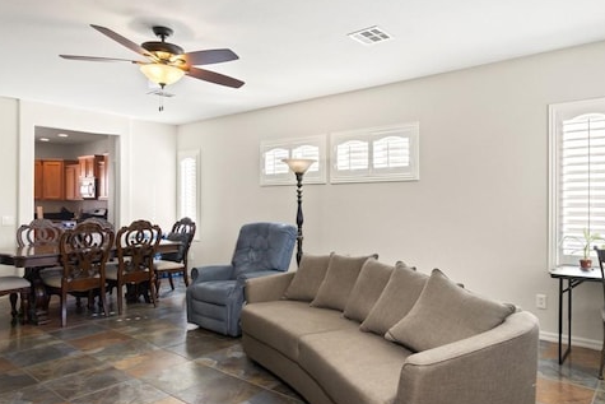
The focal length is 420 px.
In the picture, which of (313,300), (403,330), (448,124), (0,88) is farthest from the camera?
(0,88)

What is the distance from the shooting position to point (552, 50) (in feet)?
12.5

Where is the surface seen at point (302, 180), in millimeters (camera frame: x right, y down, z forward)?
(15, -303, 5948)

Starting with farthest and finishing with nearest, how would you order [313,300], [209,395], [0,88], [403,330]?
[0,88] > [313,300] > [209,395] > [403,330]

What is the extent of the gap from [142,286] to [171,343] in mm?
2043

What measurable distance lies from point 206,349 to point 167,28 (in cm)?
278

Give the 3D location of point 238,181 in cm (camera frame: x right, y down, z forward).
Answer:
(-101, -33, 698)

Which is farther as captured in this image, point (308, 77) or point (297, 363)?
point (308, 77)

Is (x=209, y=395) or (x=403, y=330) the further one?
(x=209, y=395)

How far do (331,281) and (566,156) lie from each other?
2.45 metres

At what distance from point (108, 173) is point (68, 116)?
2.05 m

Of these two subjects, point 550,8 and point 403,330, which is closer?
point 403,330

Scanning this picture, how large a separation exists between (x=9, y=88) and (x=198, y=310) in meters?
3.76

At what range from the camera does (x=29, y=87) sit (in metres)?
5.53

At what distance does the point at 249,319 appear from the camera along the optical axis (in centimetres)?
351

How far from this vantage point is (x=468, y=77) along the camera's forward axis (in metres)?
4.38

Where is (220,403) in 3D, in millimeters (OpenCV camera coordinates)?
(-528, 1325, 2839)

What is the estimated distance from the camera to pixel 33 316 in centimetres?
482

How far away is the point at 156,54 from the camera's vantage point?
11.2 feet

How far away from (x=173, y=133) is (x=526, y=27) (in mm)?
6314

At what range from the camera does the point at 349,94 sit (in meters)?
5.50

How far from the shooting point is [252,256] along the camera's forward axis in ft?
15.9

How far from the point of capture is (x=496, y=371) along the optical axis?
196 centimetres
